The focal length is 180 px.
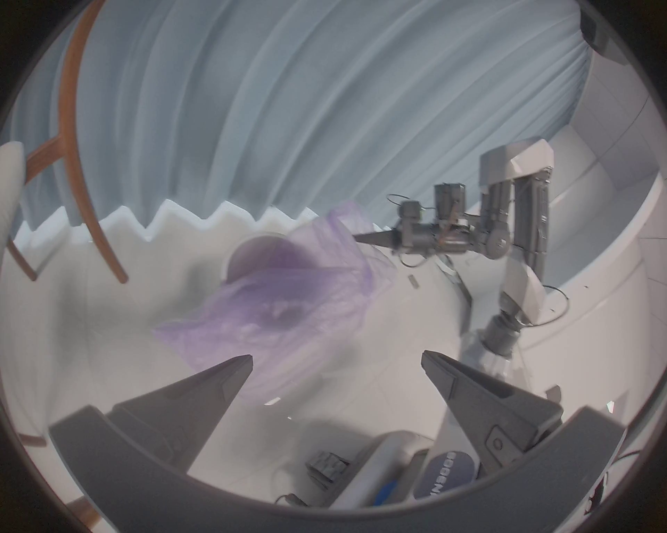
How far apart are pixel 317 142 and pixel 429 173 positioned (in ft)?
2.325

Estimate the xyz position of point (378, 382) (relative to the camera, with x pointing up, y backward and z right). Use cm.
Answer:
(-43.2, -59.4, 16.9)

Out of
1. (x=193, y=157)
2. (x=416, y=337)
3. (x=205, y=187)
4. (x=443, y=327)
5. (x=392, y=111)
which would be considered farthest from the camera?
(x=443, y=327)

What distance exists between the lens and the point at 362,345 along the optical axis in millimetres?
650

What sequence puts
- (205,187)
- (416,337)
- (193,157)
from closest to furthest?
(193,157) < (205,187) < (416,337)

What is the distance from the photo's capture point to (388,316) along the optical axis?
0.835 meters

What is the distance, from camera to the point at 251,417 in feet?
1.073

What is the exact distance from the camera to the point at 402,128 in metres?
0.545

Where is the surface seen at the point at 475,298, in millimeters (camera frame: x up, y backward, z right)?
(-416, -1951, 1855)

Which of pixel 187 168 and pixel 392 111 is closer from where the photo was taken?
pixel 187 168

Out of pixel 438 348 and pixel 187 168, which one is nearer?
pixel 187 168

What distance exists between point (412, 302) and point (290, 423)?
92.3cm

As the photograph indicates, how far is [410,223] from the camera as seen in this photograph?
0.278 metres

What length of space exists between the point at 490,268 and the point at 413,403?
2092mm

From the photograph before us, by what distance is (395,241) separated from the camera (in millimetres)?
294

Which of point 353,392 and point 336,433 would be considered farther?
point 353,392

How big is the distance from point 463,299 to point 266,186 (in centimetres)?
228.2

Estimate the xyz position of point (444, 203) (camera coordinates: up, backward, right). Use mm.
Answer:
(104, -256, 182)

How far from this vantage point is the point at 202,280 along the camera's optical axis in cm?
43.5

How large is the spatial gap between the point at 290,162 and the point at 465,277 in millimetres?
2463

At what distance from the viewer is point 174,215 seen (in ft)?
1.499

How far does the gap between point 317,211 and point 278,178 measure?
358 mm

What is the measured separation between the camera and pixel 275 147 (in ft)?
1.429
